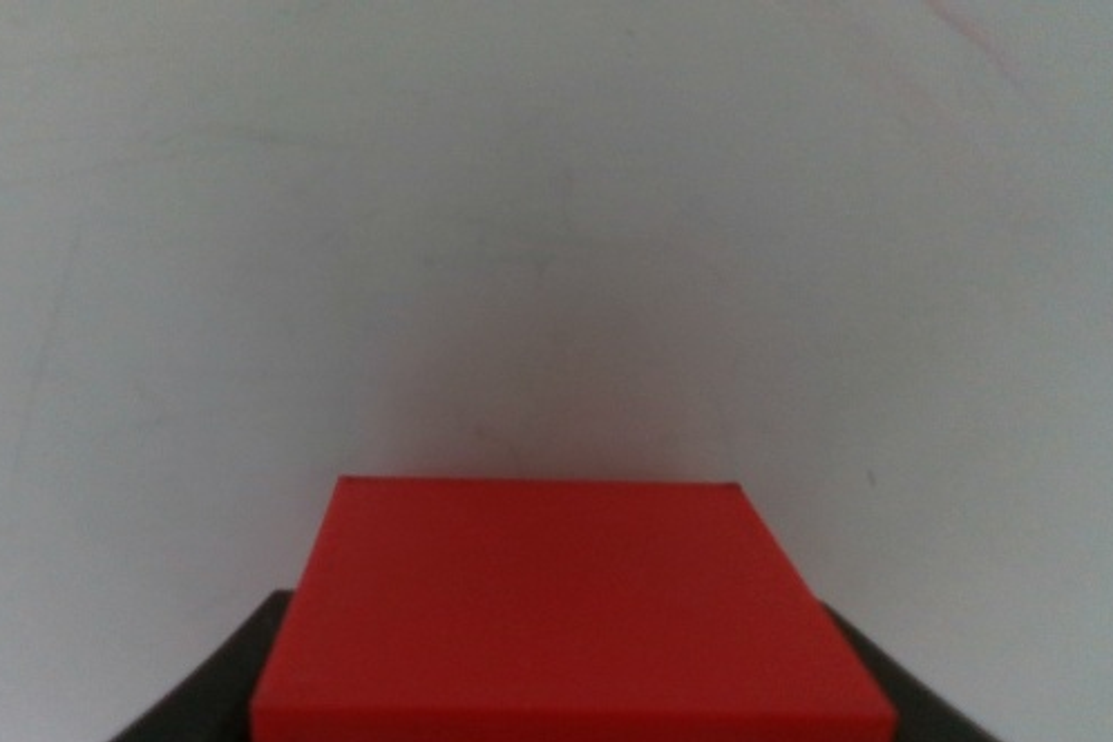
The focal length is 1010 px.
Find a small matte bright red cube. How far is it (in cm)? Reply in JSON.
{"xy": [562, 644], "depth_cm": 9.7}
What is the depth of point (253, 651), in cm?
9.8
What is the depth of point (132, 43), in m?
0.122
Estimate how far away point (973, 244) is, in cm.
13.1
